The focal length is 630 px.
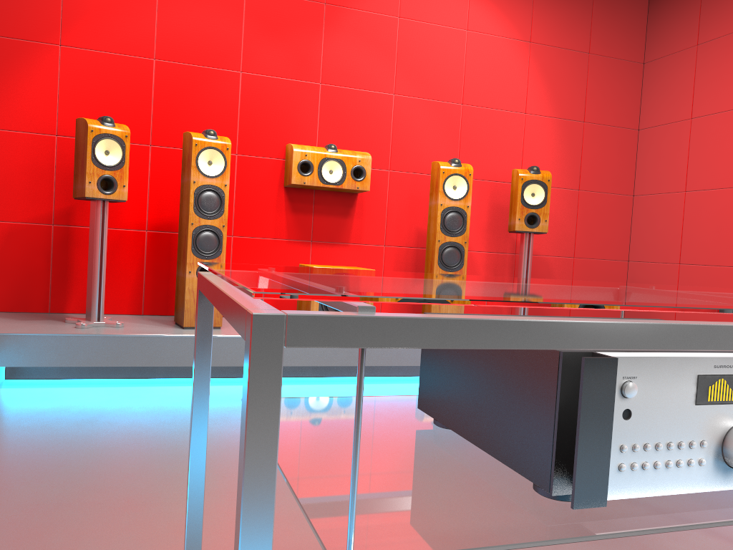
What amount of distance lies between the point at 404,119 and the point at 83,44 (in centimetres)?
197

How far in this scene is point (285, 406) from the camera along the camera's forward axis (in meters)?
0.96

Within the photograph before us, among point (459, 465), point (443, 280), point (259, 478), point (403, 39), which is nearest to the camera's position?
point (259, 478)

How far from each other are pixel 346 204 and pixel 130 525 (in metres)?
2.79

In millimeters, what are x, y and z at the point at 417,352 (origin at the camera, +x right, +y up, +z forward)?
(281, -426, 3483)

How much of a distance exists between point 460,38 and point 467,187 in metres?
1.20

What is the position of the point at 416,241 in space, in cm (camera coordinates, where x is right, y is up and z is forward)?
(34, 23, 430)

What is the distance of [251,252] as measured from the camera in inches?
155

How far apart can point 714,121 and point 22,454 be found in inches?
170

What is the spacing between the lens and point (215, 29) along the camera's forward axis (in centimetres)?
380

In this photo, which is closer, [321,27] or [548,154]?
[321,27]

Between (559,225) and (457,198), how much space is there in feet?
3.45

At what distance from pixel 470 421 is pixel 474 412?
2cm

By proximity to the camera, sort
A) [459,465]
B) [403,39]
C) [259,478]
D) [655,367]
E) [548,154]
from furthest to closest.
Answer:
1. [548,154]
2. [403,39]
3. [459,465]
4. [655,367]
5. [259,478]

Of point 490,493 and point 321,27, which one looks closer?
point 490,493

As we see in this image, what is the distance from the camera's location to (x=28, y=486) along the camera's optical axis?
1786 mm

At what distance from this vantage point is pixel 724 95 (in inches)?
162

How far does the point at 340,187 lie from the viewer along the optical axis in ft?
12.7

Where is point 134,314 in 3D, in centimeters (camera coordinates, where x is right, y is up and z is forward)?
(-137, -23, 375)

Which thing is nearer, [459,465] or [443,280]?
[459,465]

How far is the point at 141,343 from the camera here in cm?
302

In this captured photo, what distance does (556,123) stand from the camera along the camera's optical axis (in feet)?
15.1

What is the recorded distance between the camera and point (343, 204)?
13.5 feet
